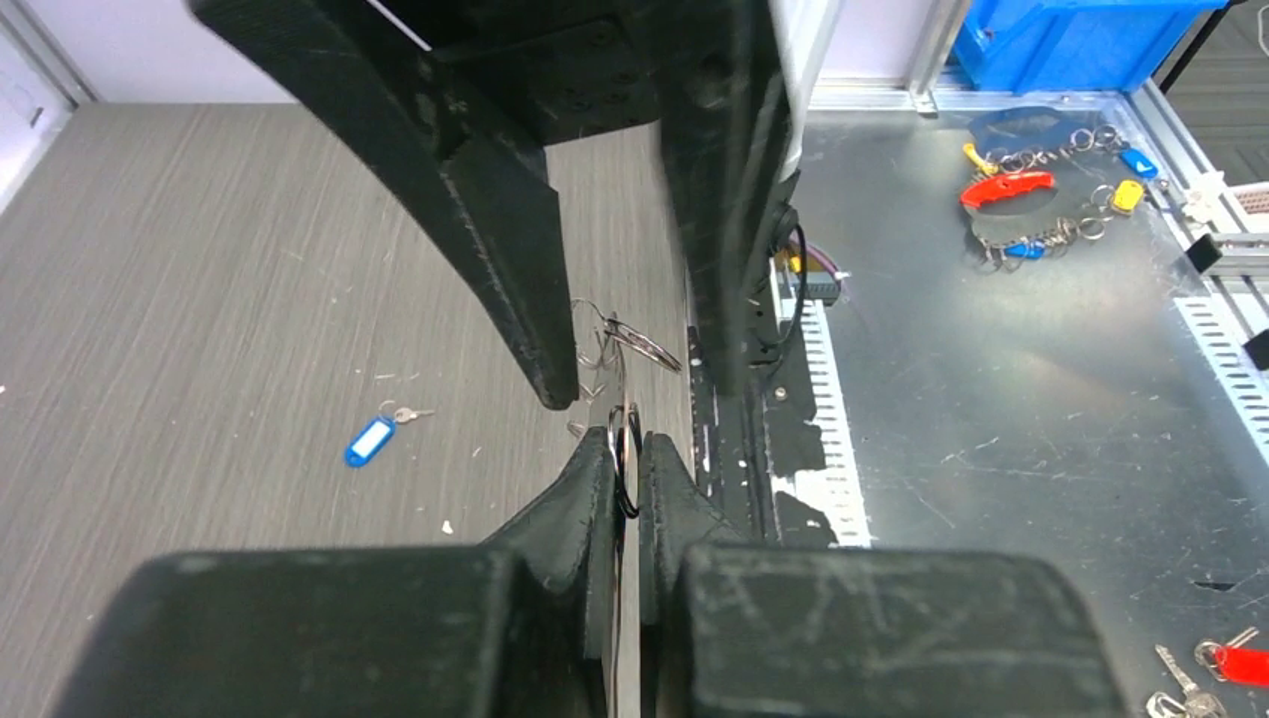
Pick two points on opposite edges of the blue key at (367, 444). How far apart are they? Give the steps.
Actual size ≈ 5.0 cm
Endpoints: (349, 464), (392, 417)
Apparent size = √((392 - 349)² + (464 - 417)²) = 64 px
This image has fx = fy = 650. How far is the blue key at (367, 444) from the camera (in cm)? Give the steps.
Depth = focal length · actual size / apparent size = 650 · 5.0 / 64 = 50.8 cm
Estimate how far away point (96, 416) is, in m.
0.54
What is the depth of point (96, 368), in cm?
56.5
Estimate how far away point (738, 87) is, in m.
0.12
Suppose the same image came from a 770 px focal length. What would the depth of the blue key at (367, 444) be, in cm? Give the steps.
Depth = focal length · actual size / apparent size = 770 · 5.0 / 64 = 60.2 cm
